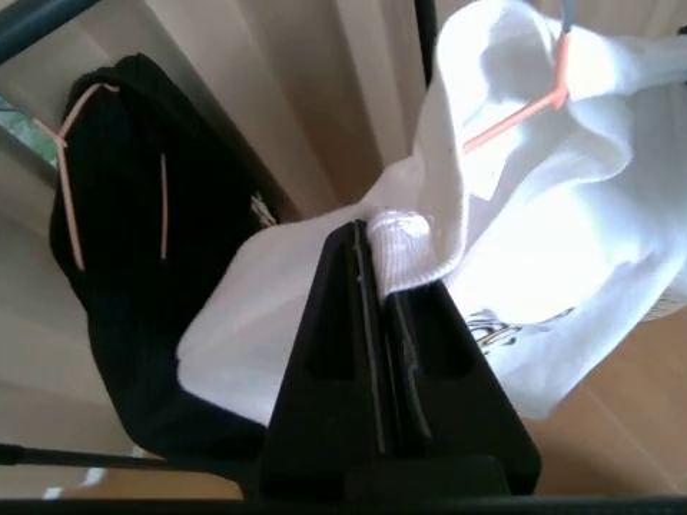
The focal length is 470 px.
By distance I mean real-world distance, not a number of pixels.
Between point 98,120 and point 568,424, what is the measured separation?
3.943 ft

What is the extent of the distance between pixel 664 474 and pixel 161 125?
4.122ft

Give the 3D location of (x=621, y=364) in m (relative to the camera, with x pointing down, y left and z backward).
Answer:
(0.272, -0.709, -1.184)

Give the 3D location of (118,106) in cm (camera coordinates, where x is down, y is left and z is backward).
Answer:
(-14.8, 22.0, -44.7)

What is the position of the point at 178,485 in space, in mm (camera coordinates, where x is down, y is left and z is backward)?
(670, 484, -1342)

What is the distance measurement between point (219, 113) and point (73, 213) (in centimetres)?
33.6

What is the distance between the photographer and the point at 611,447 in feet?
3.637

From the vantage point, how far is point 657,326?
119.6 centimetres

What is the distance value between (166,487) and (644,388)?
132.9 centimetres

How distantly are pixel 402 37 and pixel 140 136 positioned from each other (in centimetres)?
47.9

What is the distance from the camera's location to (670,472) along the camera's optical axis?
1054mm

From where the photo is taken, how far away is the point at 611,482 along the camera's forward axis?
3.525ft

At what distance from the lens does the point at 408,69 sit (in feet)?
2.691

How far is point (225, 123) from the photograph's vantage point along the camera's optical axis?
67.7cm

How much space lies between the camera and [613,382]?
117.0cm

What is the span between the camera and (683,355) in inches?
45.54

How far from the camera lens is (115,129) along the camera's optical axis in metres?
0.446

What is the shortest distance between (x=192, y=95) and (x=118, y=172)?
0.209m
